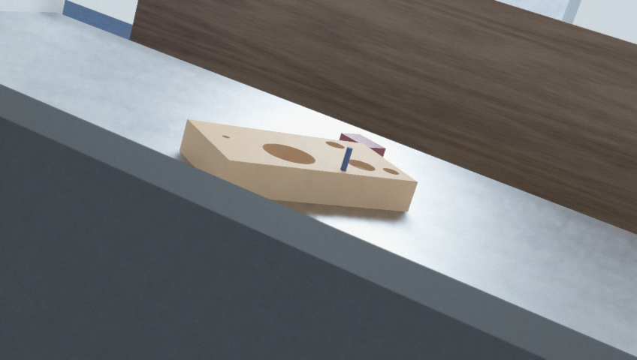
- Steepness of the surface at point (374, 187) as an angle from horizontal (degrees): 90
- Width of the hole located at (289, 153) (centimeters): 4.8
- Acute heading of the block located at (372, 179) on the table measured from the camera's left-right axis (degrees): 28
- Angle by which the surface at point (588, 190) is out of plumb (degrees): 0
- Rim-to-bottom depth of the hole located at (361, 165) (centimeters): 0.5
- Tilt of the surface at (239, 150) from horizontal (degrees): 0
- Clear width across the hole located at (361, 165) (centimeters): 2.7
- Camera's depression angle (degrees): 17
